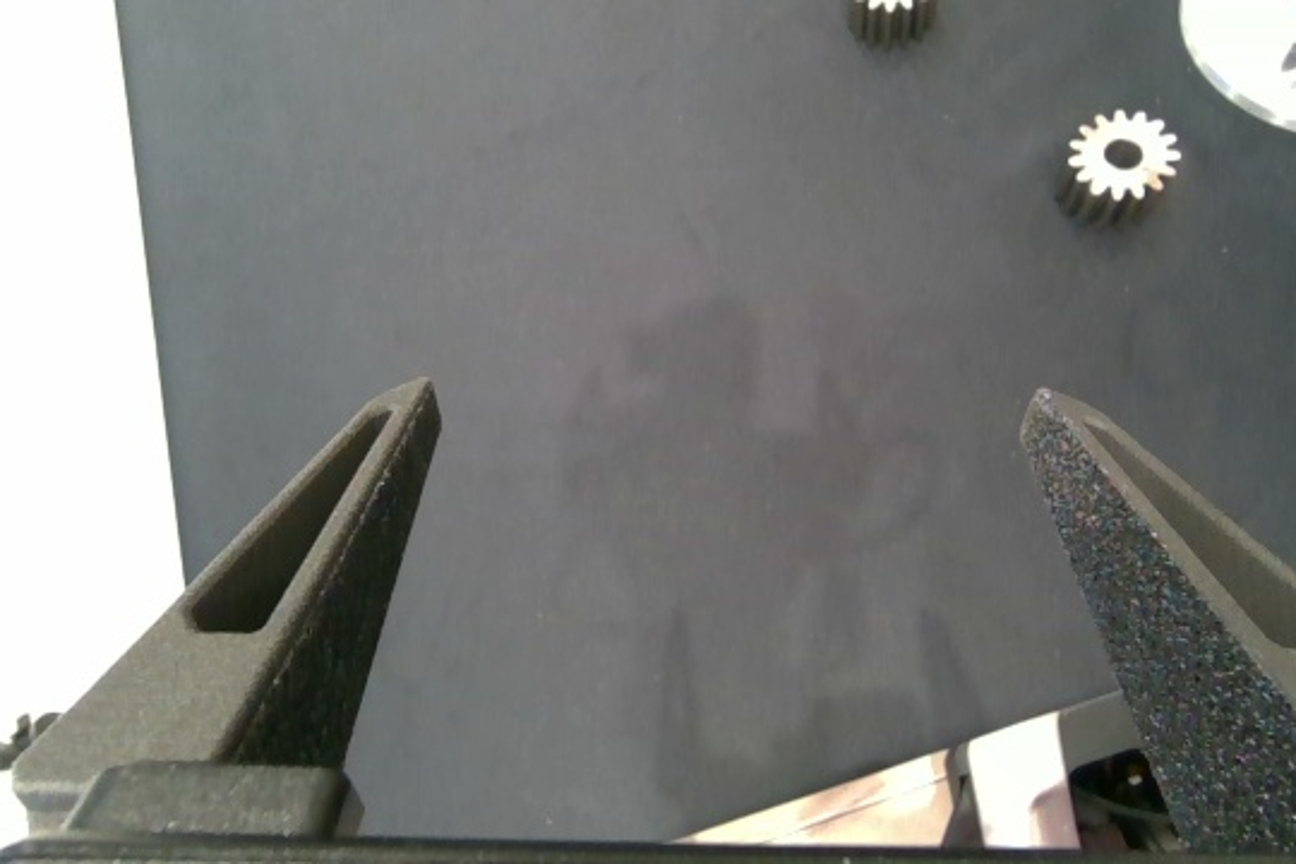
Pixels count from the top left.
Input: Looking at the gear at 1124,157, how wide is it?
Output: approximately 36 millimetres
